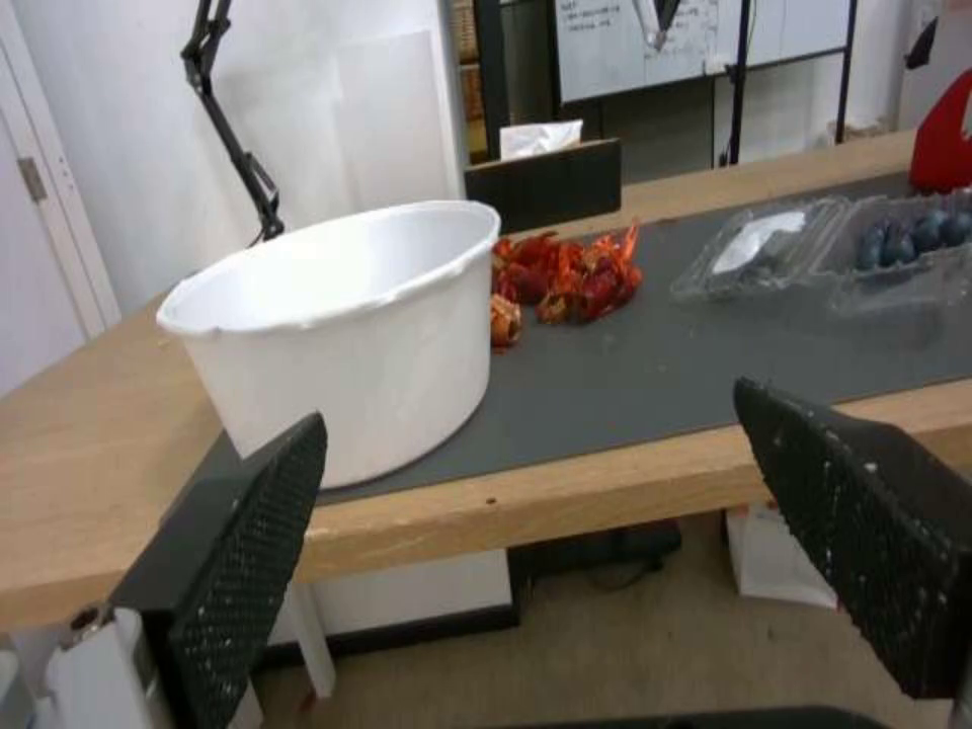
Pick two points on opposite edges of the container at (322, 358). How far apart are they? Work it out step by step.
True size: about 16.7 cm
Edges: (212, 400), (488, 296)
Apparent size = sqrt((488 - 212)^2 + (400 - 296)^2) = 295 px
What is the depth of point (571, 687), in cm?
111.0
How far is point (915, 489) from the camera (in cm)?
7.6
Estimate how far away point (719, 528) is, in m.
1.360
